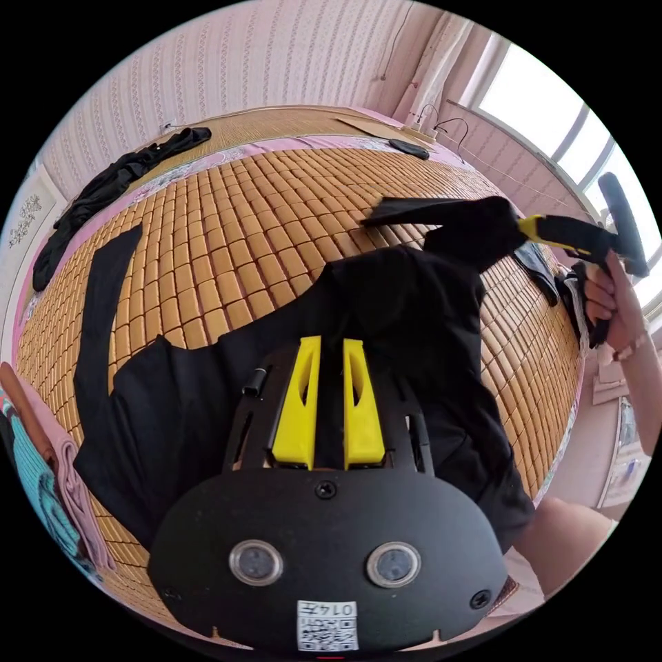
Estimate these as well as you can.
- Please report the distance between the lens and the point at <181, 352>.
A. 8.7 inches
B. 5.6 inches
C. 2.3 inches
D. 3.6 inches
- B
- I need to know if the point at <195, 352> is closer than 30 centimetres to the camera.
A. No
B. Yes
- B
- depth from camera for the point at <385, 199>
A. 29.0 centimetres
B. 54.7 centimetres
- A
